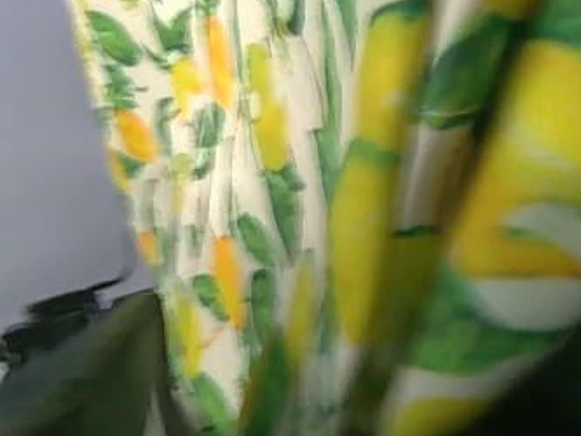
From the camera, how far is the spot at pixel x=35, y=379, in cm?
9.5
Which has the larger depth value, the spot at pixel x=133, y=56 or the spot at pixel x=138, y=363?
spot at pixel x=133, y=56
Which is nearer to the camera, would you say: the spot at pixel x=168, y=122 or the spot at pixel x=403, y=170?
spot at pixel x=403, y=170
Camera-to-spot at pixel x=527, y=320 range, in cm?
6.8
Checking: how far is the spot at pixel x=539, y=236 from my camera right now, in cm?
6.3
